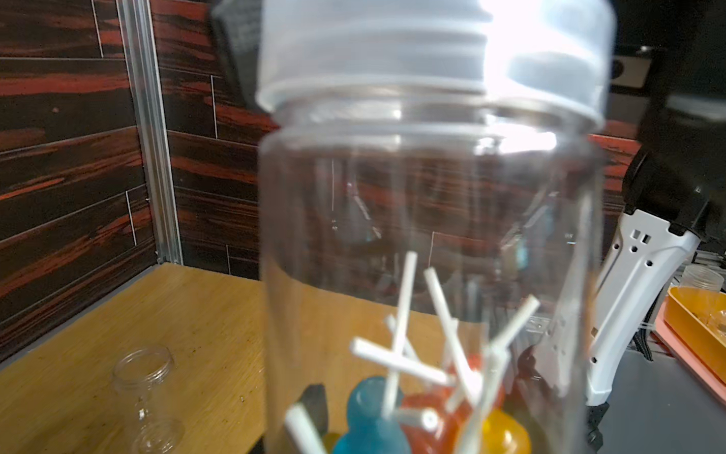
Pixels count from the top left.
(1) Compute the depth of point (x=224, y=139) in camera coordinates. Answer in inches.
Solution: 28.0 inches
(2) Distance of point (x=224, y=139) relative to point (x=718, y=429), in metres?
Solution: 0.967 metres
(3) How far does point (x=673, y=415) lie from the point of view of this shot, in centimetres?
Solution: 49.2 centimetres
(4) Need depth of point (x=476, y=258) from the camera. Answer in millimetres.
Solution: 61 millimetres
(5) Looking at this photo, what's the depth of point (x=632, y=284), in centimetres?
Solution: 31.5 centimetres
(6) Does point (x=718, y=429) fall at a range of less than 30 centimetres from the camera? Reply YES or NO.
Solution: NO
